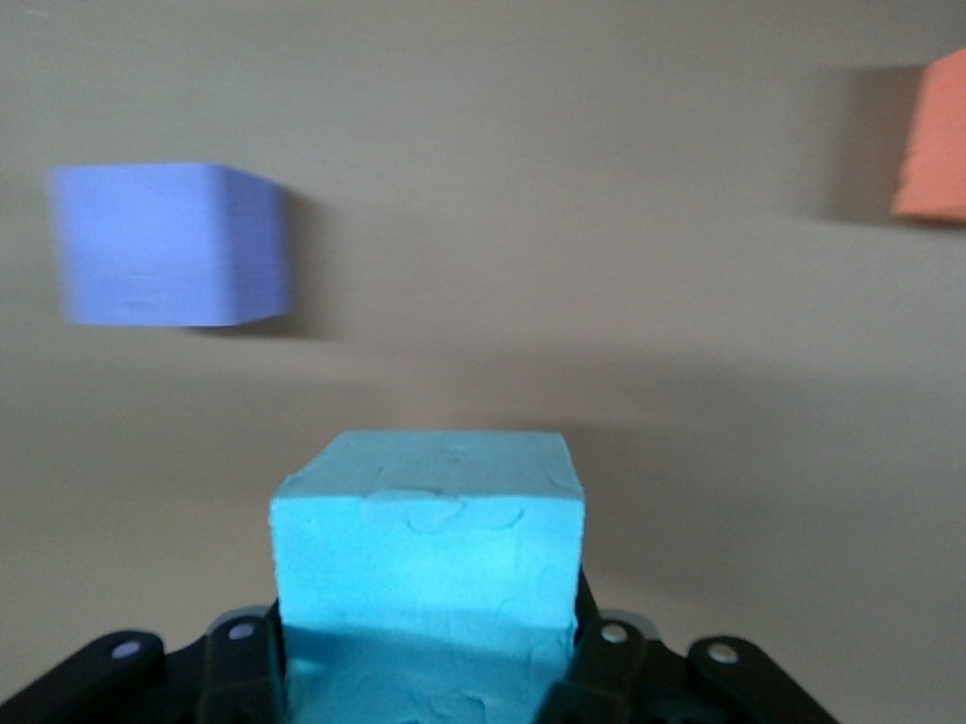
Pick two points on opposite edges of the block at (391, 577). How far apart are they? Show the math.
Physical size ≈ 6.0 cm
Edges: (276, 577), (577, 577)
Size in pixels = 577 − 276 = 301 px
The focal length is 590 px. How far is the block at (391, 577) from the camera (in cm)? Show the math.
Distance = focal length × physical size ÷ size in pixels = 590 × 6.0 ÷ 301 = 11.8 cm
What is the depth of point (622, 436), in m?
0.281
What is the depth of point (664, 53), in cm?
25.0
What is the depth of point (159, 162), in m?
0.273
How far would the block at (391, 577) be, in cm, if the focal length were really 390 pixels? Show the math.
Distance = focal length × physical size ÷ size in pixels = 390 × 6.0 ÷ 301 = 7.8 cm
